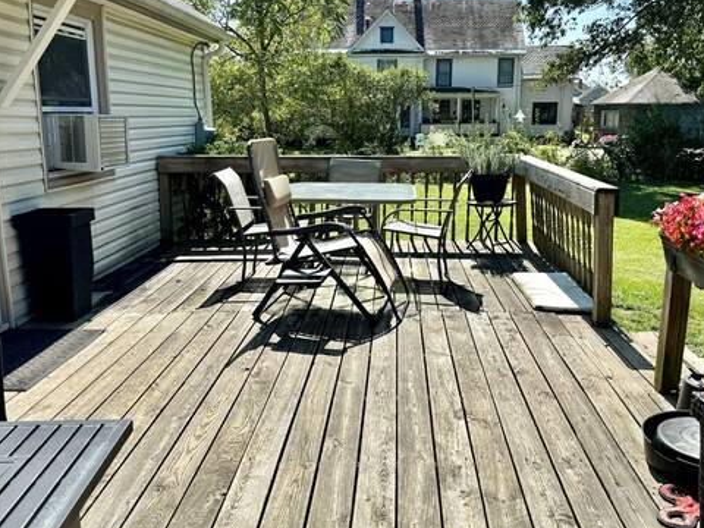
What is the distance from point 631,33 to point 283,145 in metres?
8.49

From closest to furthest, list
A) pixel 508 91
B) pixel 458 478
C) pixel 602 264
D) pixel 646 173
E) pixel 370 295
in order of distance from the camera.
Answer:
1. pixel 458 478
2. pixel 602 264
3. pixel 370 295
4. pixel 646 173
5. pixel 508 91

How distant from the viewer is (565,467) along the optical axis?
2.50 meters

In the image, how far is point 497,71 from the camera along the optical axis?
95.0 feet

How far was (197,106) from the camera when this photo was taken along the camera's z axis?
876cm

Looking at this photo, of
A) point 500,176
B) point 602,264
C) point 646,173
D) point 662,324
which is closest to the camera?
point 662,324

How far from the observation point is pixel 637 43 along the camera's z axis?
15.1 metres

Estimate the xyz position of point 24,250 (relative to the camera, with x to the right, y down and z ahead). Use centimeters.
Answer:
(-213, -9, 444)

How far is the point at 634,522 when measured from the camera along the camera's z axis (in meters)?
2.15

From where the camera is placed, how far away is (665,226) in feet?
8.13

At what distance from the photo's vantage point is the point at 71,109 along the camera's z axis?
5.35m

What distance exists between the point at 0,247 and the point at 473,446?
3.15m

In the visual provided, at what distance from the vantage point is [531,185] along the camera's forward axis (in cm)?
623

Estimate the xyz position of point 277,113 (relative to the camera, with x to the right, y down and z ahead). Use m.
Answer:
(-1.53, -3.12, 13.93)

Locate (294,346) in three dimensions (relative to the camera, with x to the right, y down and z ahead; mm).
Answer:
(-328, 470, 3867)

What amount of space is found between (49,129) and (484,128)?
4.56 meters

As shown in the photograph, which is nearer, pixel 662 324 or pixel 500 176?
pixel 662 324

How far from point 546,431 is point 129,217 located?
4.78m

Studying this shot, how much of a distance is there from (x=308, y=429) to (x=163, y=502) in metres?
0.70

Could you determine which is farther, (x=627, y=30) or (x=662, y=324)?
(x=627, y=30)

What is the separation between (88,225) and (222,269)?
147cm

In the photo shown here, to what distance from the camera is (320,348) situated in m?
3.84

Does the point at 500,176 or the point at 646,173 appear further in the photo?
the point at 646,173
